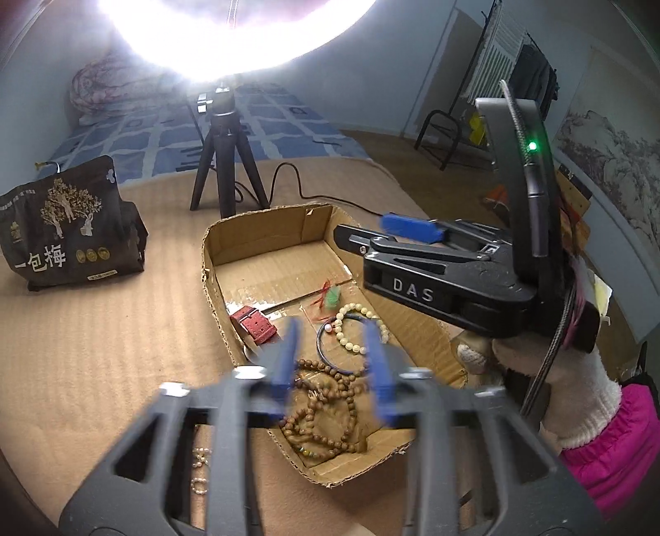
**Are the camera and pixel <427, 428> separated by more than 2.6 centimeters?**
yep

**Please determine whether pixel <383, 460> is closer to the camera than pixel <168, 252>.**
yep

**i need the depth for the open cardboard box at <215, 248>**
about 26.0 centimeters

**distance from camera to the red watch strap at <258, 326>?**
about 18.5 centimeters

